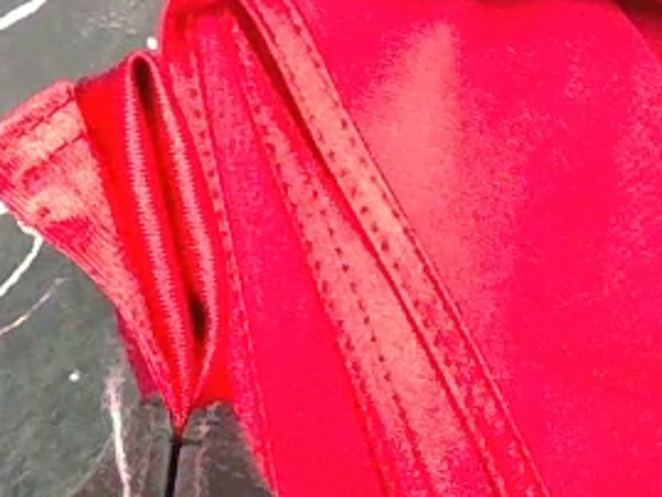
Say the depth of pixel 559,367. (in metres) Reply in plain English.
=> From the viewpoint of this photo, pixel 559,367 is 0.176 metres away.
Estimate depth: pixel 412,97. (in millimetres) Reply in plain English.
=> Pixel 412,97 sits 187 millimetres from the camera.
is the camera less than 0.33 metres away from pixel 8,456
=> Yes
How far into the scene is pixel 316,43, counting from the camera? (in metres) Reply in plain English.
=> In camera coordinates, pixel 316,43 has a depth of 0.186 metres.
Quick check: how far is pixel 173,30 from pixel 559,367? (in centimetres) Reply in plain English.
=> The direct distance between pixel 173,30 and pixel 559,367 works out to 8.8 centimetres.
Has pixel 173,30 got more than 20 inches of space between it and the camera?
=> No
